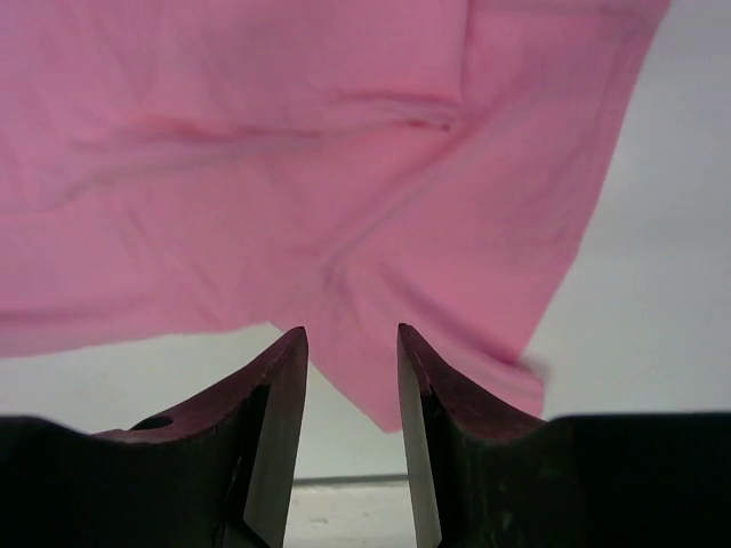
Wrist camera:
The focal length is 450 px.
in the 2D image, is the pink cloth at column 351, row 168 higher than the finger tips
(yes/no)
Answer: Yes.
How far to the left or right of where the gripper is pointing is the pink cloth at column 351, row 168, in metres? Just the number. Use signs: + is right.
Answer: -0.003
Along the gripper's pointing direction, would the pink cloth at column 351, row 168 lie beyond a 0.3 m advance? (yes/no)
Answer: No.
